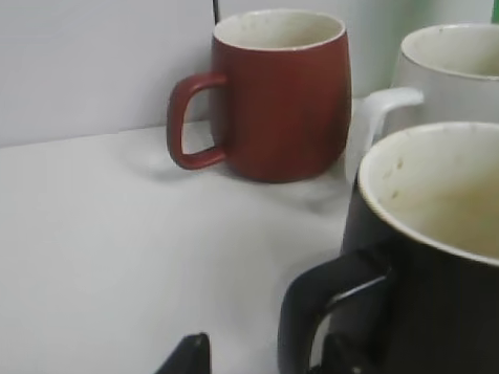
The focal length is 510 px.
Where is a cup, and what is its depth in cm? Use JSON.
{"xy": [279, 75], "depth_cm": 27.7}
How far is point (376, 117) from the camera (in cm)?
23.9
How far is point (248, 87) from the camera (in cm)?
28.5
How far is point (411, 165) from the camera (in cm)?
19.1
